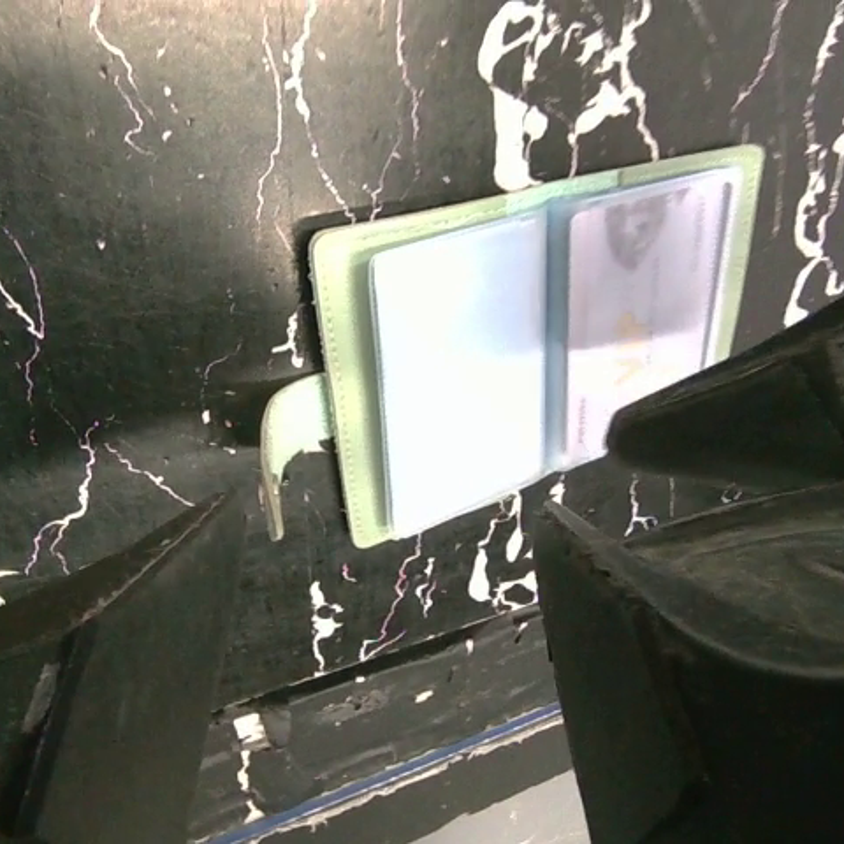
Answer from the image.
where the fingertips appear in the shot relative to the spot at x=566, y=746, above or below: above
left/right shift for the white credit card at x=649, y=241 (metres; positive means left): -0.081
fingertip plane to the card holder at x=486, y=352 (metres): 0.069
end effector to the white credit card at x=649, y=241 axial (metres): 0.101
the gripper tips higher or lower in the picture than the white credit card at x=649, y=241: lower
